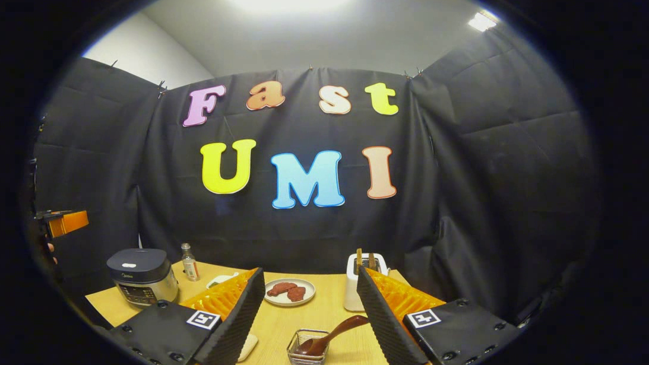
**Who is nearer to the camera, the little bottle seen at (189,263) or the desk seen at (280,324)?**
The nearer one is the desk.

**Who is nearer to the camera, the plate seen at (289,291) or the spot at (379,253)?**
The nearer one is the plate seen at (289,291).

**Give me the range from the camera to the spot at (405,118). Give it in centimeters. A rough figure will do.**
The depth is 105 cm.

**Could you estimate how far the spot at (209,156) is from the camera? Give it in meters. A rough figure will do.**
Roughly 0.92 m from the viewpoint.

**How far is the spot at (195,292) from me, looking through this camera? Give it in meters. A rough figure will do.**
I'd say 0.49 m.

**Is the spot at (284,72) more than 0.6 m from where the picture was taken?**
Yes.

